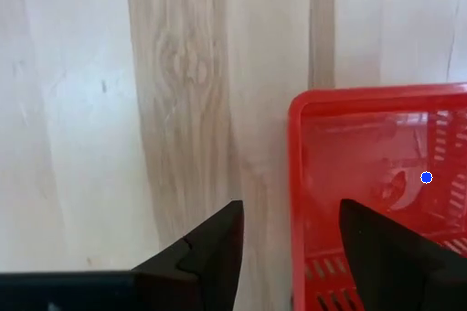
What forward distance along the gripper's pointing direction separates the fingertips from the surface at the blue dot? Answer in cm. Roughly 8.3 centimeters
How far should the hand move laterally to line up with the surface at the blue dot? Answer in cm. Right by 9.6 centimeters
